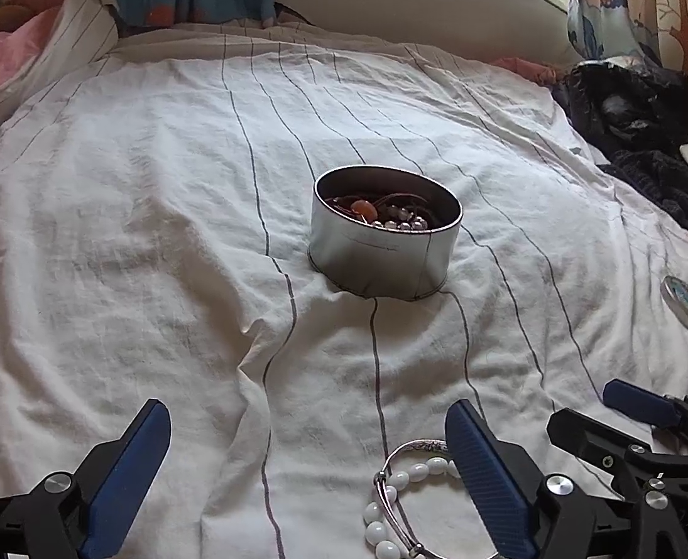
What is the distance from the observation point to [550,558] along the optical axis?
0.155 feet

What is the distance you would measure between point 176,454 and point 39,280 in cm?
12.5

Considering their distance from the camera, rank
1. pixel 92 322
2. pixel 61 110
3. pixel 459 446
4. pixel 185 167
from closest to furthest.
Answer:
pixel 459 446 → pixel 92 322 → pixel 185 167 → pixel 61 110

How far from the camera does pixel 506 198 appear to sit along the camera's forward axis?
36.2cm

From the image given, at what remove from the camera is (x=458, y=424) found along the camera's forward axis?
105 millimetres

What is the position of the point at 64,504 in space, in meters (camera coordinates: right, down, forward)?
(-0.055, 0.045, 0.053)

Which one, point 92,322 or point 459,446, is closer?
point 459,446

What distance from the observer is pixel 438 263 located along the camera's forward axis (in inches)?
8.94

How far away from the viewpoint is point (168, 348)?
6.09 inches

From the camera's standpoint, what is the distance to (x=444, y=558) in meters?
0.11

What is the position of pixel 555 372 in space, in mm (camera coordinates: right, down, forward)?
(132, 55, 210)

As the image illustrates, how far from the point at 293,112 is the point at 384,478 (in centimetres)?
44.8

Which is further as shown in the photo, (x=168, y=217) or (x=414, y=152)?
(x=414, y=152)

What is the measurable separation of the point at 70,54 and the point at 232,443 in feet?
2.25

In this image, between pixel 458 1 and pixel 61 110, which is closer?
pixel 61 110

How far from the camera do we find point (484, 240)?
282 millimetres

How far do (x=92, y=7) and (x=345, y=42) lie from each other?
57.8 centimetres

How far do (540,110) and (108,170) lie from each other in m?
0.94

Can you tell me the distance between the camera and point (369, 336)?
195 millimetres

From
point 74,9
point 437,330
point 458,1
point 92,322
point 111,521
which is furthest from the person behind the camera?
point 458,1

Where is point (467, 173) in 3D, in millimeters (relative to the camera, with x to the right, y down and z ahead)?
(129, -110, 381)

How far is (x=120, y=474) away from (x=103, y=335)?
99 mm

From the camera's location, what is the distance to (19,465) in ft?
0.30
